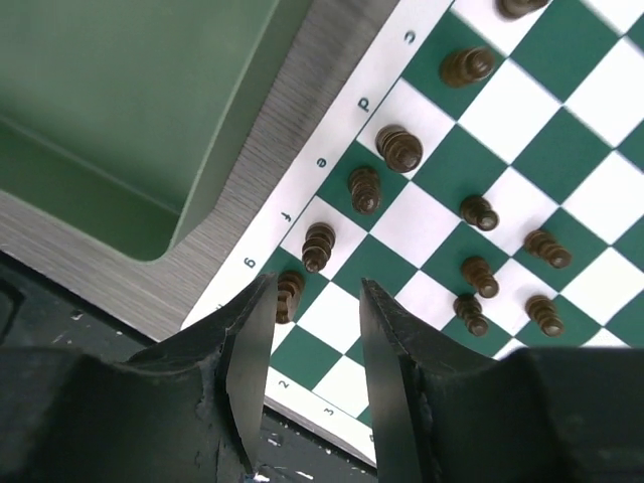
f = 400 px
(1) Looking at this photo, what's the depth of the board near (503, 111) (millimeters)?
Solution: 196 mm
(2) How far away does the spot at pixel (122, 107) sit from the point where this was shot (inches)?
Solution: 8.1 in
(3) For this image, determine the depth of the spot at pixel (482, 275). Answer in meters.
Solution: 0.207 m
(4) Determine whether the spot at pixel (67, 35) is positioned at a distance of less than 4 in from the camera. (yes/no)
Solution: No
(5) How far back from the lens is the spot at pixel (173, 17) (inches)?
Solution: 7.5 in
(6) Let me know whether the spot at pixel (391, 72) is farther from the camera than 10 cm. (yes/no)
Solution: Yes
